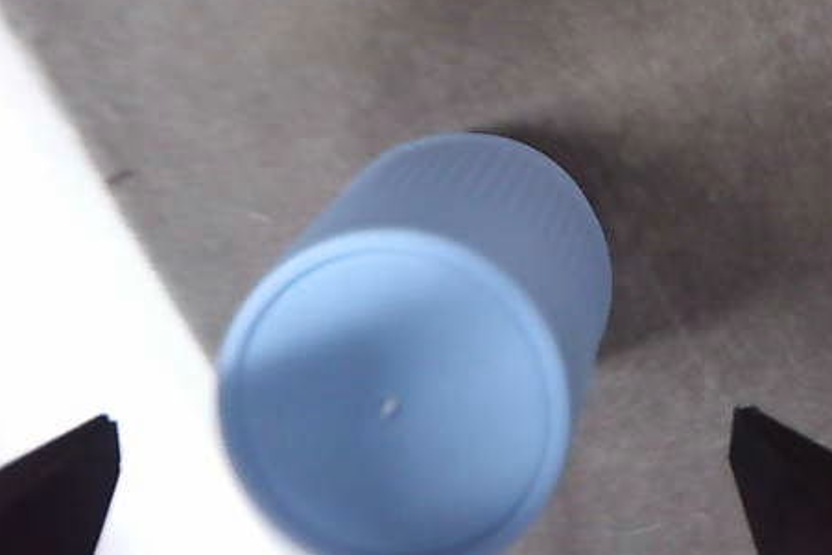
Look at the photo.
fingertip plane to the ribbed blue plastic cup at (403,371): 1.8 centimeters
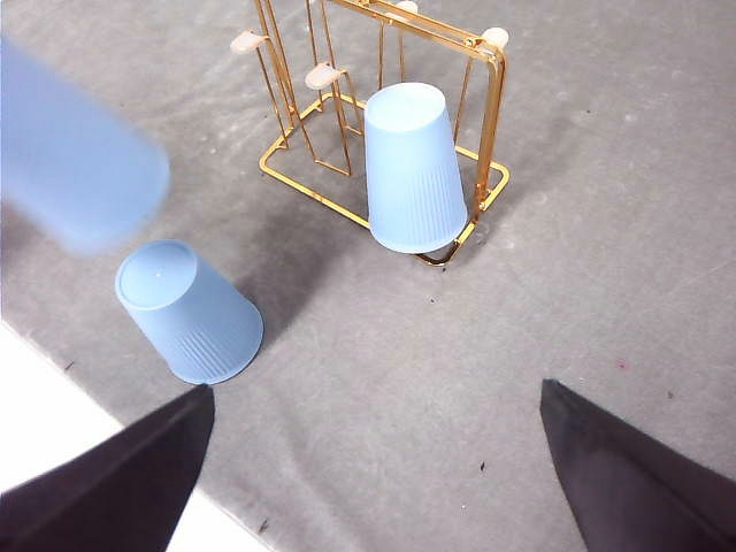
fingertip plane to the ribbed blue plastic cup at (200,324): 22.4 centimeters
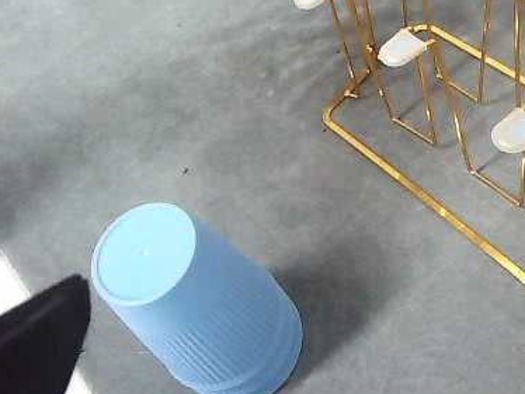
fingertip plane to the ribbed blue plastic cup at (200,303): 17.2 centimeters
